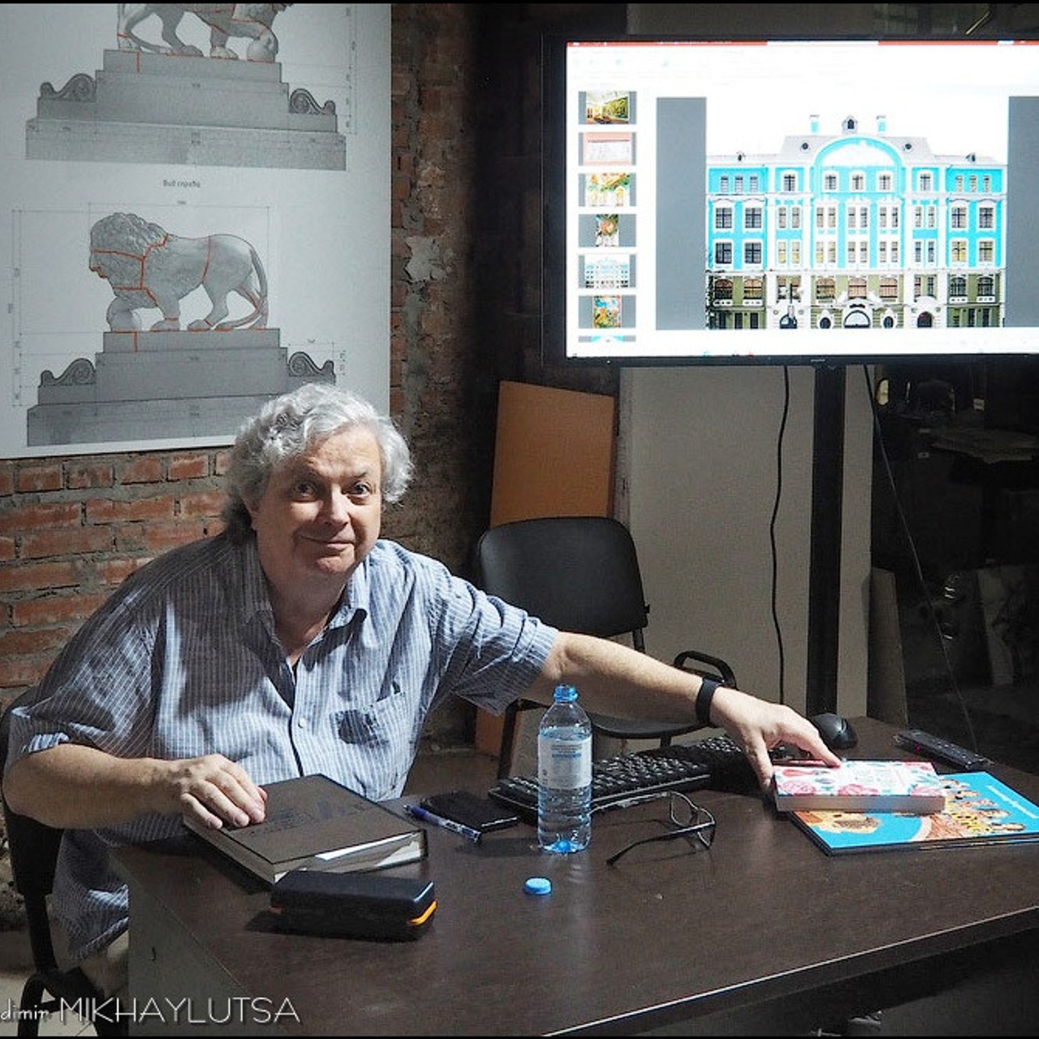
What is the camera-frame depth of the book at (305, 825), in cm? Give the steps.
Opposite edges: (187, 822), (426, 854)
Physical size across the view ≈ 29.6 cm
Apparent size = √((426 − 187)² + (854 − 822)²) = 241 px
Focal length ≈ 1440 px
Depth = focal length × physical size ÷ apparent size = 1440 × 29.6 ÷ 241 = 176.9 cm
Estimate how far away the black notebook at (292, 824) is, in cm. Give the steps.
Opposite edges: (185, 821), (425, 856)
Physical size across the view ≈ 29.7 cm
Apparent size = √((425 − 185)² + (856 − 821)²) = 243 px
Depth = focal length × physical size ÷ apparent size = 1440 × 29.7 ÷ 243 = 176.0 cm
